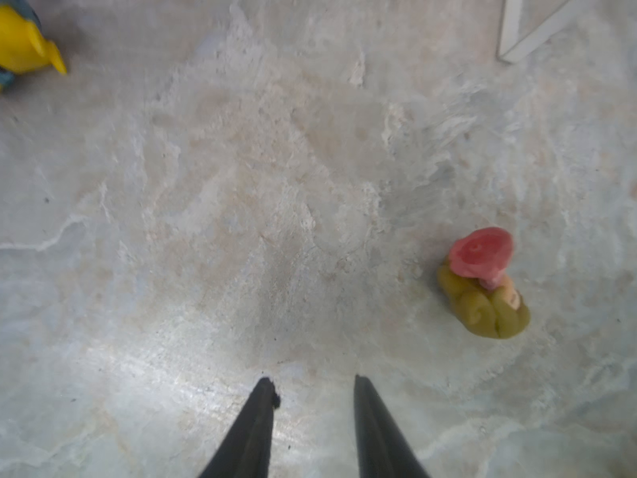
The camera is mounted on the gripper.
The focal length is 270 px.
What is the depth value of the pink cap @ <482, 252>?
135 mm
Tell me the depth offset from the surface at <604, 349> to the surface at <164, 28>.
-31 mm
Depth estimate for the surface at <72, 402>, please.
133 mm
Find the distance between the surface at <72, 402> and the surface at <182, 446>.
59 mm
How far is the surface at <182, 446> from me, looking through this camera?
139 mm
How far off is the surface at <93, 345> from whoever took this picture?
136 mm
